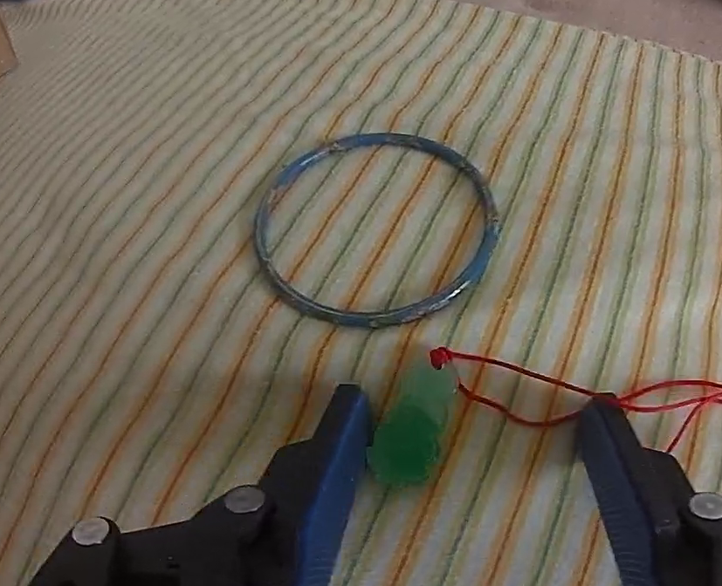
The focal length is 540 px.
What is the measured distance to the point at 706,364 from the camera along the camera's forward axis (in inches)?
4.61

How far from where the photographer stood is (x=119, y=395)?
0.131 metres

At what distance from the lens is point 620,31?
213 millimetres

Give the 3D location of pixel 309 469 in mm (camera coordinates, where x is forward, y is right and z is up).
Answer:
(91, -10, -31)

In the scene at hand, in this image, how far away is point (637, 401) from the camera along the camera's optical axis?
0.378ft

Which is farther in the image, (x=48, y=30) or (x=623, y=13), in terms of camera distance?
(x=48, y=30)

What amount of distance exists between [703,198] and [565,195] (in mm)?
47

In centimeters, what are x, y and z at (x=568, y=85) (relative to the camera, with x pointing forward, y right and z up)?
(18.1, 7.7, 7.9)

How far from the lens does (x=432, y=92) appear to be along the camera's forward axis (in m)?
0.185

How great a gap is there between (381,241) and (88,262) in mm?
94

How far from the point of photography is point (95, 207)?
17.0 cm

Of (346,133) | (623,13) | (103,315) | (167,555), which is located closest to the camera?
(167,555)

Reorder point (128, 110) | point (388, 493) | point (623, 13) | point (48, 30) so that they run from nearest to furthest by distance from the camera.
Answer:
point (388, 493) < point (128, 110) < point (623, 13) < point (48, 30)

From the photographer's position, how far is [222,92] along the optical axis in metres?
0.198

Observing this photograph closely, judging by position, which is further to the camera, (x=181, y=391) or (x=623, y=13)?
(x=623, y=13)

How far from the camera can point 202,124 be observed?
0.187 m

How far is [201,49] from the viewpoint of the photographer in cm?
21.8

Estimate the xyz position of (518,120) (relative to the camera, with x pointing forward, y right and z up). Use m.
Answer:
(0.171, 0.052, 0.059)

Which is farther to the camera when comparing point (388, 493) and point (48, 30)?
point (48, 30)

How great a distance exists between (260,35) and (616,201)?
0.553ft

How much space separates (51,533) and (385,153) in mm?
151

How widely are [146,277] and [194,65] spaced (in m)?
0.110
